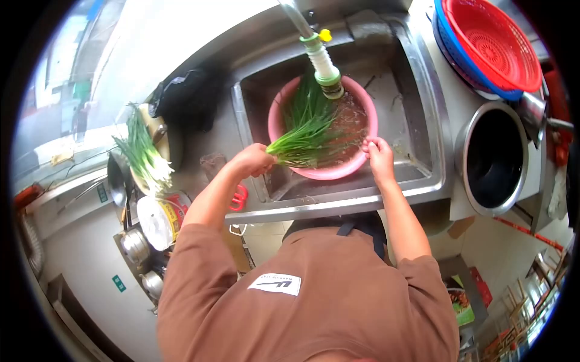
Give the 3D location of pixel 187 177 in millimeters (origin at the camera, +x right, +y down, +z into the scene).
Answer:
(-465, -35, 705)

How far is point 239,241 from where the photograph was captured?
1702 mm

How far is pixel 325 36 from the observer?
8.56 inches

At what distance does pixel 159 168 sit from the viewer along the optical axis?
0.470m

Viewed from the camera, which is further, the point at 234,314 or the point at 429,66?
the point at 429,66

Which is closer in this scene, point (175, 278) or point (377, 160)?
point (175, 278)

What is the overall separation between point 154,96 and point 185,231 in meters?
0.445

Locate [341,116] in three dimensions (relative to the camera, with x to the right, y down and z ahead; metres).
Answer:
(0.146, -0.223, 0.558)

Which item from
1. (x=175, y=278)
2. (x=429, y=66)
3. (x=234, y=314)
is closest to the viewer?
(x=234, y=314)

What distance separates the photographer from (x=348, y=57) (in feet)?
1.828

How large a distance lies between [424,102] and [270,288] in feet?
1.774

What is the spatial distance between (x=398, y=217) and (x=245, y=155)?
1.196ft

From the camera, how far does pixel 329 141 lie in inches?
23.07

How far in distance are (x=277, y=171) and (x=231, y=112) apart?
0.882ft

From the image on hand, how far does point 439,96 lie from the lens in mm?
345

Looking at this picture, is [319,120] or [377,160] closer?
[377,160]

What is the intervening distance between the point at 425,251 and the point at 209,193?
481mm

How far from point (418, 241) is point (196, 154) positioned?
74.9 centimetres

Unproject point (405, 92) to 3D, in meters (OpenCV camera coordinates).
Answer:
(0.368, -0.315, 0.491)

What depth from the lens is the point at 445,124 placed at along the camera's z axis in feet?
1.192

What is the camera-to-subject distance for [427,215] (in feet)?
1.932

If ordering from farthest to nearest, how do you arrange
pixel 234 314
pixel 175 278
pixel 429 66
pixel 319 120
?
pixel 319 120
pixel 429 66
pixel 175 278
pixel 234 314

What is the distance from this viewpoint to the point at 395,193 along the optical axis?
37.7cm
